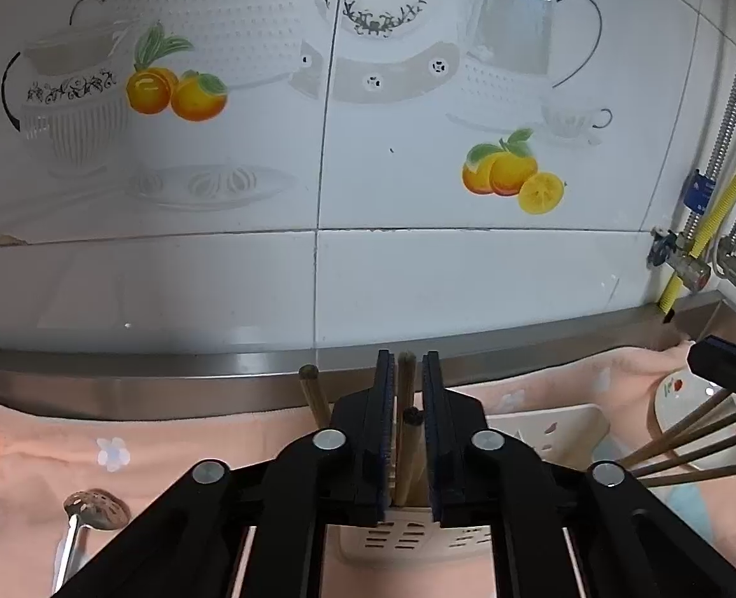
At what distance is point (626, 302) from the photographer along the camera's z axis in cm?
40.6

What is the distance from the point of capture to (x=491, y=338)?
0.360m

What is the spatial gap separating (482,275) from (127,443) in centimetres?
36.4

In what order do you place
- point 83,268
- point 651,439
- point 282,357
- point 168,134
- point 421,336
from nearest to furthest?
point 168,134, point 83,268, point 282,357, point 421,336, point 651,439

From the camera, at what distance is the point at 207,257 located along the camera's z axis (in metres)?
0.258

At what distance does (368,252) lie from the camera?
0.284 metres

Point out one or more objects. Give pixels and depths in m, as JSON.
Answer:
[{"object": "peach towel", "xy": [202, 434], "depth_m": 0.309}, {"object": "white slotted utensil holder", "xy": [404, 544], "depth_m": 0.241}]

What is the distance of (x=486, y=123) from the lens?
0.240 m

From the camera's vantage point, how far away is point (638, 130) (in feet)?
0.867

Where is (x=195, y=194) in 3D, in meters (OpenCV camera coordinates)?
(-0.112, -0.064, 0.228)

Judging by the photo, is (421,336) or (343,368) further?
(421,336)

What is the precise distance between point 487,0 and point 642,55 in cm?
15.9

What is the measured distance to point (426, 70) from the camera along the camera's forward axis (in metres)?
0.210

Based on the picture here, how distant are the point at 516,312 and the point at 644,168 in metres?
0.194

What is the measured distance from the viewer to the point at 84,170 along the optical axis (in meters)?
0.196

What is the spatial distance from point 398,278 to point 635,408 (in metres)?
0.381

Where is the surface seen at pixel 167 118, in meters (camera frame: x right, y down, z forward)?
(-0.123, -0.103, 0.194)

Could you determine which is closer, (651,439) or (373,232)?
(373,232)
